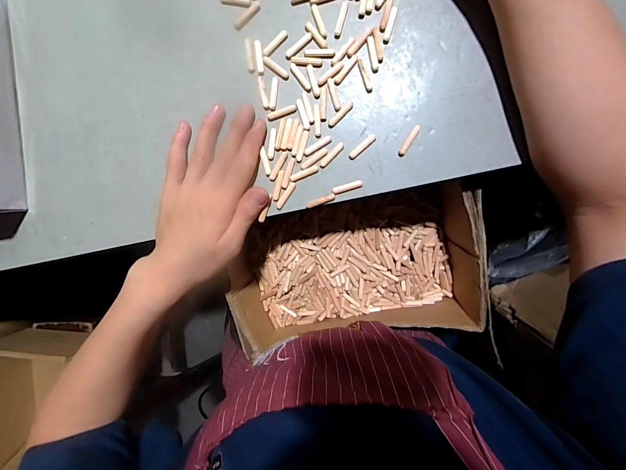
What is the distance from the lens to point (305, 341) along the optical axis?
341 millimetres

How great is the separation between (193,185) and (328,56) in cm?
17.9

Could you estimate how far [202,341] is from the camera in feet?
4.248

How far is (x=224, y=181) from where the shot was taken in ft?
0.973

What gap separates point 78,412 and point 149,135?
0.282 metres

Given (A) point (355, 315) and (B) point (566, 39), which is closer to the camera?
(B) point (566, 39)

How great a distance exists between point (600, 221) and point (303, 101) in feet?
0.867

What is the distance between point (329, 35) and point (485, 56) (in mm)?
143

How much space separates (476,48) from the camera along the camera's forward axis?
282 mm

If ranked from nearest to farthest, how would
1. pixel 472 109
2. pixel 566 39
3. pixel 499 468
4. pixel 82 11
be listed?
pixel 499 468, pixel 566 39, pixel 472 109, pixel 82 11

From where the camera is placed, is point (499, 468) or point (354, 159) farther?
point (354, 159)

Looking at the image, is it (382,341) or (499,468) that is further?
(382,341)

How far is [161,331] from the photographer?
1.077m

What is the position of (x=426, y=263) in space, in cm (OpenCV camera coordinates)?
(16.0, 4.1, 44.1)

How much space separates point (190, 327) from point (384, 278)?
1071mm

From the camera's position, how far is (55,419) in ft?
0.999

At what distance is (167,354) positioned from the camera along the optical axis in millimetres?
1098

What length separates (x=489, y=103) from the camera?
286mm

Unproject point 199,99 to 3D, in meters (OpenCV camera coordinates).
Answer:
(-0.115, -0.137, 0.317)

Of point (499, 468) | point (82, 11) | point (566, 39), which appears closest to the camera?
point (499, 468)

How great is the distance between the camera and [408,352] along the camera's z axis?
280 millimetres

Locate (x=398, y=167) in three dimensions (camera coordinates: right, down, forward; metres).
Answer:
(0.082, -0.064, 0.299)

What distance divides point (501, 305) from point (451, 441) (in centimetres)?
49.7
